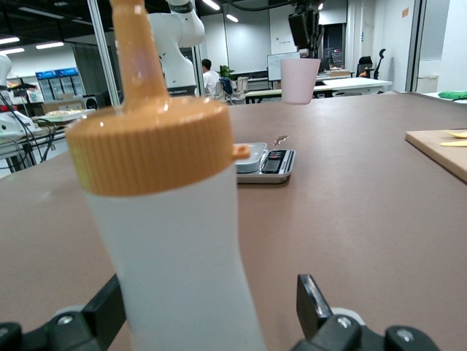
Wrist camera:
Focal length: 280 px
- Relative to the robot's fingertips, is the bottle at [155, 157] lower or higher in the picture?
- higher
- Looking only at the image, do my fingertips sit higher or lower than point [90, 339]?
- higher
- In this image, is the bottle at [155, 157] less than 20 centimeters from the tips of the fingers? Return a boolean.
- true
